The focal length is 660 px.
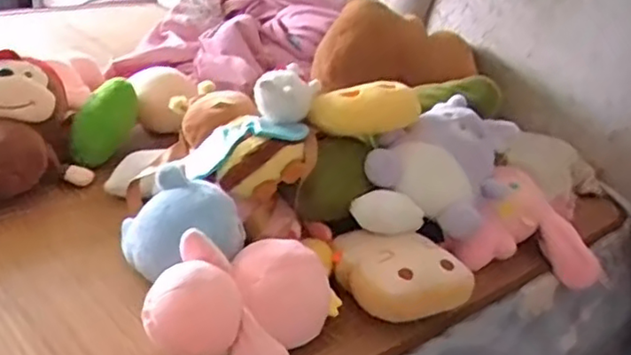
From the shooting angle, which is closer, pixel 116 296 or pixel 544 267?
pixel 116 296

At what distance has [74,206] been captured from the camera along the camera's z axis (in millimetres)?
1082

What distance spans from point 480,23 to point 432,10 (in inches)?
5.16

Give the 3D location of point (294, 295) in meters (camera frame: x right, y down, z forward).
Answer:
(-0.025, 0.141, 0.792)

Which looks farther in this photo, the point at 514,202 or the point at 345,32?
the point at 345,32

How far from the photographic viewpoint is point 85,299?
2.789ft

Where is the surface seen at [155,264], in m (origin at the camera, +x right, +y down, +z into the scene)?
(-0.206, 0.112, 0.851)

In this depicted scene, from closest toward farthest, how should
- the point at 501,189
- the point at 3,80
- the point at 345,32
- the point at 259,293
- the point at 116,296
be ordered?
the point at 259,293 < the point at 116,296 < the point at 501,189 < the point at 3,80 < the point at 345,32

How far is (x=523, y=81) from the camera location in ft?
4.46

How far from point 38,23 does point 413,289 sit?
1.54m

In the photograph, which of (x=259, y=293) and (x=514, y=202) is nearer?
(x=259, y=293)

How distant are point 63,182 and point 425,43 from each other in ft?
2.41

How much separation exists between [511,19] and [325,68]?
1.247 ft

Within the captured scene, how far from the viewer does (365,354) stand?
0.81 metres

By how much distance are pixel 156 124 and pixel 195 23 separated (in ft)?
1.67

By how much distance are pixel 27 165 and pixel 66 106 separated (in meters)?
0.17

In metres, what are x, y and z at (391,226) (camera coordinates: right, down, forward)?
(0.104, 0.068, 0.911)

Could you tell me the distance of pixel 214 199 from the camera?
83.8cm

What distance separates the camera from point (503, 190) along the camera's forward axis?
1001mm

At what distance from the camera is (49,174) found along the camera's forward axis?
1115 millimetres

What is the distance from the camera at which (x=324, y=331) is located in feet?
2.71

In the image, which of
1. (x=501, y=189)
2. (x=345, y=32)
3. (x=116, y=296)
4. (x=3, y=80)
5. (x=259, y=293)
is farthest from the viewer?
(x=345, y=32)

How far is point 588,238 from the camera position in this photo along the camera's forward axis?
123.2cm
